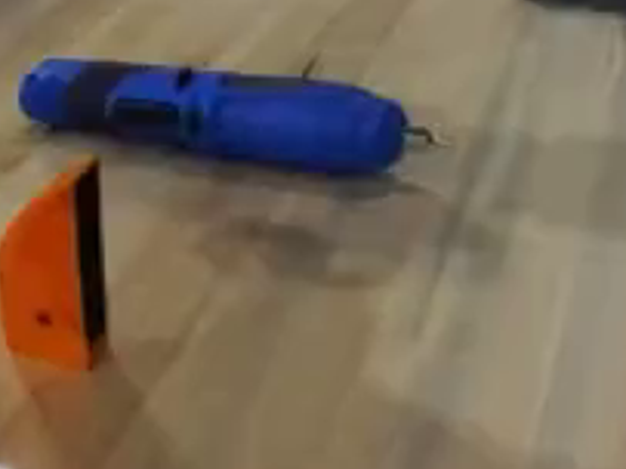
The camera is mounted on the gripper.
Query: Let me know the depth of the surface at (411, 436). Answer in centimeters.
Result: Depth: 42.2 cm.
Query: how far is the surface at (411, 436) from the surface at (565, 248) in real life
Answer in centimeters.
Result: 16.1 cm
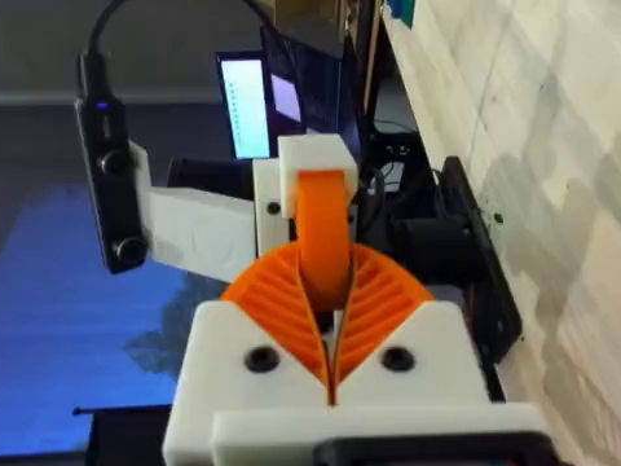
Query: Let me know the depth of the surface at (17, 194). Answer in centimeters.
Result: Depth: 292.9 cm.
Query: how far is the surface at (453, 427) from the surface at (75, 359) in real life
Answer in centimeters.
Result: 249.8 cm
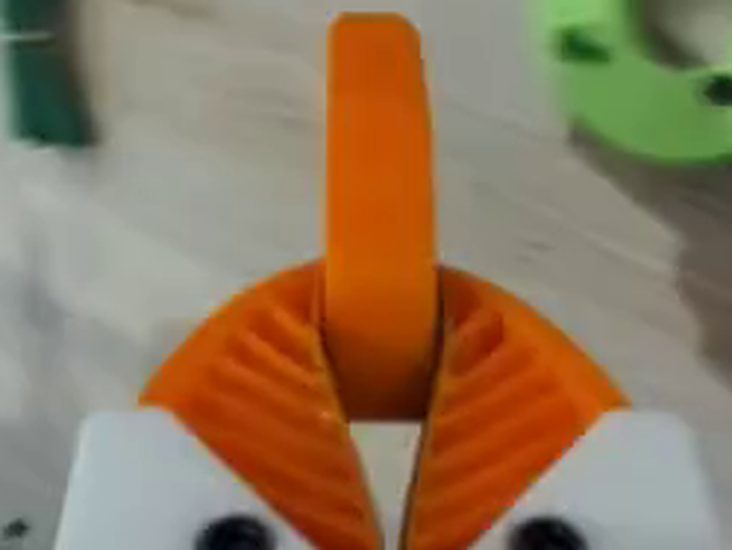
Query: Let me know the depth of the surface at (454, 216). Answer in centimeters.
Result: Depth: 35.9 cm.
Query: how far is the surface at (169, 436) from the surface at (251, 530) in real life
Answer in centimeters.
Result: 2.2 cm
